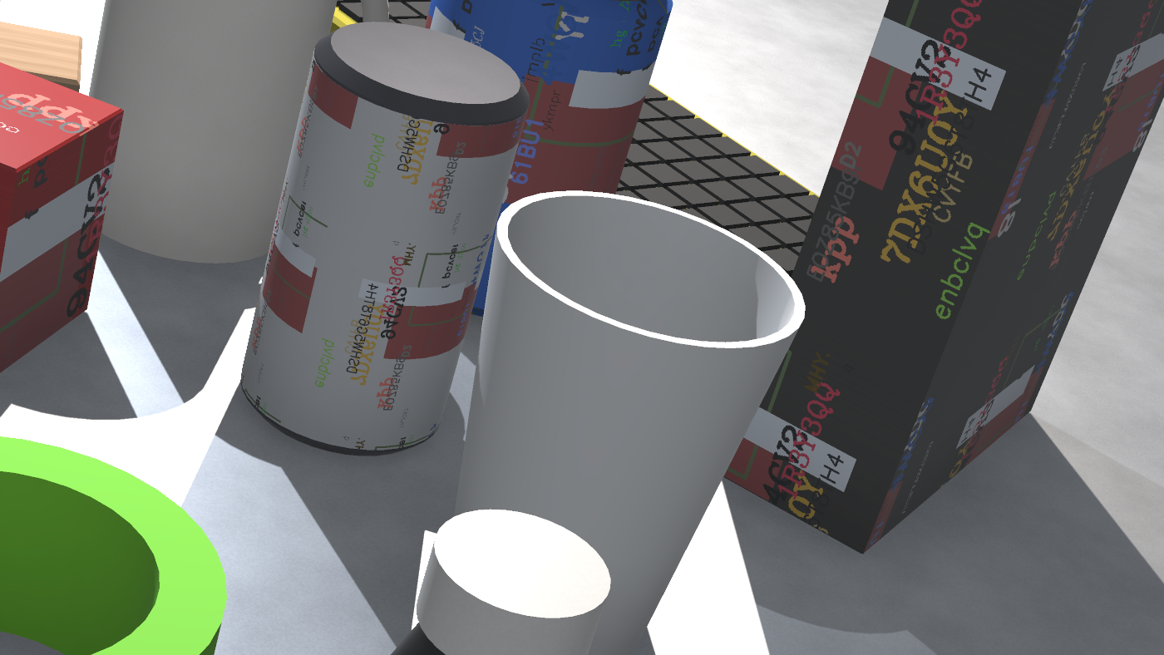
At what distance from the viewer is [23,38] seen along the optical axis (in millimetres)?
779

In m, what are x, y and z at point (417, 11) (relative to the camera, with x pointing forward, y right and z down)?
(0.983, -0.077, -0.148)

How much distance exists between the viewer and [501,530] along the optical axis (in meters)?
0.352

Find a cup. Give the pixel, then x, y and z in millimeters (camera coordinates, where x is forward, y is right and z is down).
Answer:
(616,390), at (536, 9, 16)

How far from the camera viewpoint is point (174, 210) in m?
0.729

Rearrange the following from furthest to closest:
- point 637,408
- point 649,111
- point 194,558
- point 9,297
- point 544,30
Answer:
point 649,111
point 544,30
point 9,297
point 637,408
point 194,558

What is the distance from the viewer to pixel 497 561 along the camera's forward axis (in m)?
0.343

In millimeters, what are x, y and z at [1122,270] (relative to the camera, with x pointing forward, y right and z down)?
(981, 252, -27)

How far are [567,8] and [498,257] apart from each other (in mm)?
177

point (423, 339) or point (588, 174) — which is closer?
point (423, 339)

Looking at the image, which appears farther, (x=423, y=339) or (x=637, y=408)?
(x=423, y=339)

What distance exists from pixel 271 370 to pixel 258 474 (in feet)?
0.114

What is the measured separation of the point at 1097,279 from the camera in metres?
0.962

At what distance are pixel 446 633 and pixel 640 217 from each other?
0.278 meters

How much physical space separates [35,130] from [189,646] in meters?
0.215

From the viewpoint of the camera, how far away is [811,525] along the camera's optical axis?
694 millimetres

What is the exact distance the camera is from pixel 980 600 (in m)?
0.681

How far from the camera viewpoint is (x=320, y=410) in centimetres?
64.3
